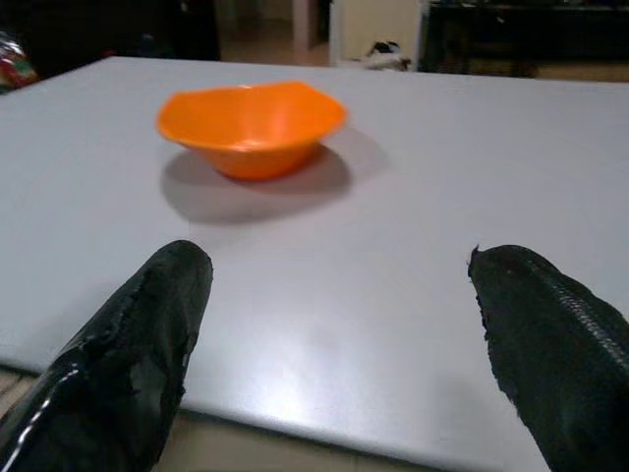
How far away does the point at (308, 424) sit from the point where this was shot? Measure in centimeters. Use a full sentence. From where the picture was taken, the point at (308, 424) is about 18.7 centimeters away.
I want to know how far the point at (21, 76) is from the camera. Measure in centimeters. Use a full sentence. Measured from the camera, the point at (21, 76) is 140.6 centimeters away.
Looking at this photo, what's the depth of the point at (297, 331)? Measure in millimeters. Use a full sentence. The z-distance from the camera to the point at (297, 331) is 230 millimeters.
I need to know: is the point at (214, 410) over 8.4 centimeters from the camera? yes
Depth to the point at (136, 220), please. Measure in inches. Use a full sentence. The distance between the lens and the point at (136, 220) is 13.0 inches.
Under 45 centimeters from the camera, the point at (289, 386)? yes
